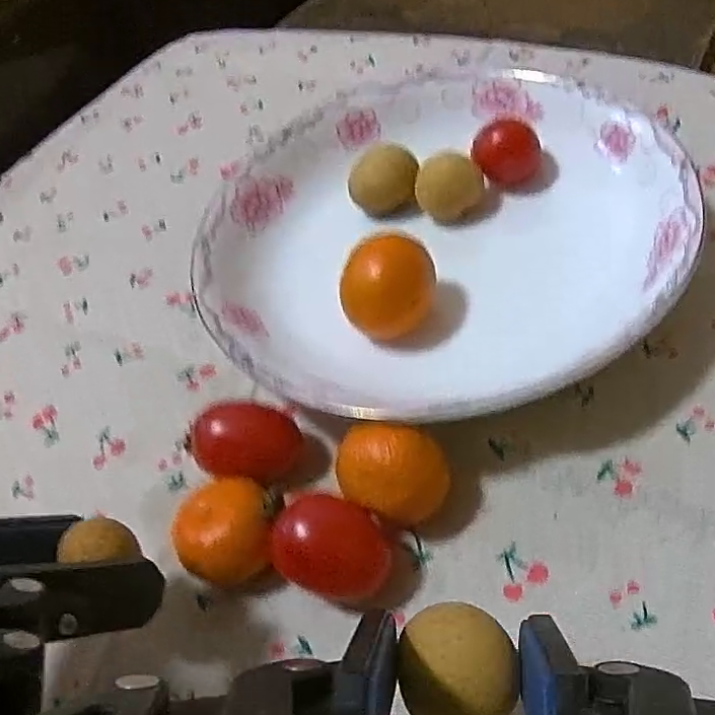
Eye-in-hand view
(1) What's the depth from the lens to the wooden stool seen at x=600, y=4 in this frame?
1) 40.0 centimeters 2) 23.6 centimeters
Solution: 1)
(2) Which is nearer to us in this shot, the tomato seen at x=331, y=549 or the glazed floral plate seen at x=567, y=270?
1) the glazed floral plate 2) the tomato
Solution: 2)
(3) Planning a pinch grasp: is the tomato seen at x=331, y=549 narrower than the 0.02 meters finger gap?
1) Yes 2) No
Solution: 2)
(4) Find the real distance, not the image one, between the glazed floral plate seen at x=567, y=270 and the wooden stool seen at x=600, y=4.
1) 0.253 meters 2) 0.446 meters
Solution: 1)
